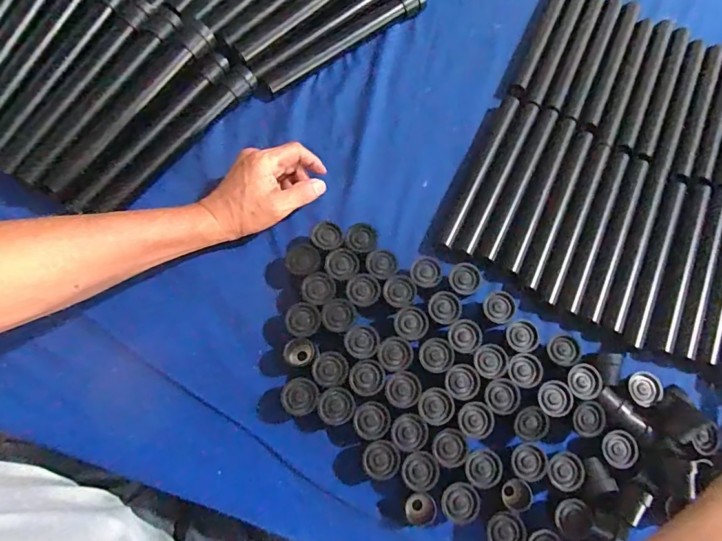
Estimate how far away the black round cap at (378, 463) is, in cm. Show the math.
Opposite edges: (381, 439), (381, 482)
Real size ≈ 4.2 cm
Size in the image = 482 - 439 = 43 px
Focal length ≈ 430 px
Depth = focal length * real size / size in the image = 430 * 4.2 / 43 = 42.0 cm
